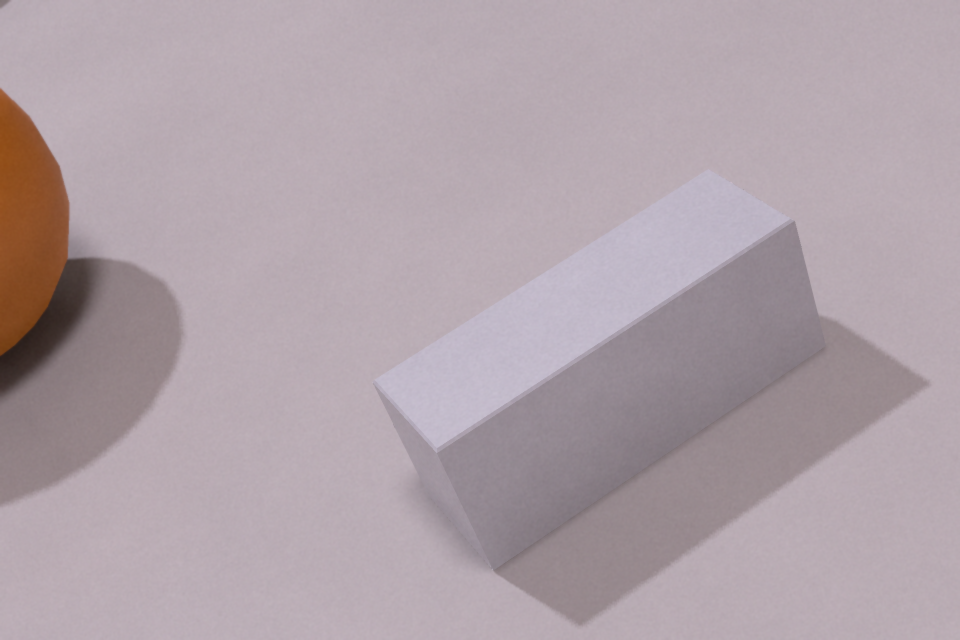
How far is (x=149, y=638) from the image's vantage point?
27.2 centimetres

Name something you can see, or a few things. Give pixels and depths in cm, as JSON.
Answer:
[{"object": "block", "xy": [604, 363], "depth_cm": 24.9}]

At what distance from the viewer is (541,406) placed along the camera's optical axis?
9.71 inches

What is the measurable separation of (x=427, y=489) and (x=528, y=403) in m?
0.037

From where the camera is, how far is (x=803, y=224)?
30.1 centimetres

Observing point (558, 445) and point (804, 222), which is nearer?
point (558, 445)

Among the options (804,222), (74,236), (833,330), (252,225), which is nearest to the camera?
(833,330)

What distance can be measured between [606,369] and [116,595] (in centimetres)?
10.2

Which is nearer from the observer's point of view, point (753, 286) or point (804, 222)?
point (753, 286)

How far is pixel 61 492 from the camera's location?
312 mm

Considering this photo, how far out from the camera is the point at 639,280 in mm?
256

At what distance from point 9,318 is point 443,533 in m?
0.121

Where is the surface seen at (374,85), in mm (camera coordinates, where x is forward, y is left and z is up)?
(400, 27, 60)

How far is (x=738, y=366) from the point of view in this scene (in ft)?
0.867

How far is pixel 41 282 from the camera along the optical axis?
33.9 cm

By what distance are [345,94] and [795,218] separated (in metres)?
0.143

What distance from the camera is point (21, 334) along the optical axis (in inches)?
13.63

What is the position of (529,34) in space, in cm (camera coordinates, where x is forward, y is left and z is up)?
(39.4, -1.3, 7.3)
